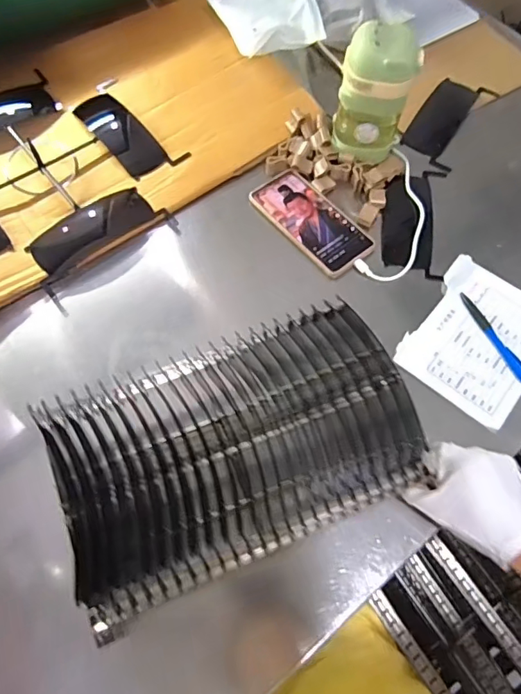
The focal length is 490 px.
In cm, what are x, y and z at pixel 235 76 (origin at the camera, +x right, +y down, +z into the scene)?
(-3.5, -38.6, 70.0)

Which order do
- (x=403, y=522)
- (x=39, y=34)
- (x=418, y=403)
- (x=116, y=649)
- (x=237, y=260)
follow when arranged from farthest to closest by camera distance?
(x=39, y=34) → (x=237, y=260) → (x=418, y=403) → (x=403, y=522) → (x=116, y=649)

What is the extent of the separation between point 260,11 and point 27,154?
0.392 metres

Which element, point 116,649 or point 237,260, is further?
point 237,260

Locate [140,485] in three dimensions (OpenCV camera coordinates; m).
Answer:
(-0.115, 0.132, 0.470)

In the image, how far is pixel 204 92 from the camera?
69.0cm

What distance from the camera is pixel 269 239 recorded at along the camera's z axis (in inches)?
24.14

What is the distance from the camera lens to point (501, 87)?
733mm

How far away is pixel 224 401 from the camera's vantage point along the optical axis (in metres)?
0.523

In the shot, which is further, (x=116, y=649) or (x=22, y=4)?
(x=22, y=4)

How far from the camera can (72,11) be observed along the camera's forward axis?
71.0cm

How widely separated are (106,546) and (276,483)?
0.168 meters

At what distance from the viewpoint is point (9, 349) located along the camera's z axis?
1.765 ft

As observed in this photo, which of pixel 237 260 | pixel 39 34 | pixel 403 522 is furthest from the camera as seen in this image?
pixel 39 34

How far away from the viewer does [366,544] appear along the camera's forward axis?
47.6 centimetres

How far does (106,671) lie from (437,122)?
0.810m

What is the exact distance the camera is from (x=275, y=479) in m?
0.493

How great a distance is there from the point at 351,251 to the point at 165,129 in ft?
1.006

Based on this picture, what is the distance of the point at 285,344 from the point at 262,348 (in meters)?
0.026

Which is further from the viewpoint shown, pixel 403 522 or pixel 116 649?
pixel 403 522

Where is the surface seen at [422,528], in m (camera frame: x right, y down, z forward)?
(0.153, 0.172, 0.465)

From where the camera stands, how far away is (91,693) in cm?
40.7

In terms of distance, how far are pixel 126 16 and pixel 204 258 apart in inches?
17.48
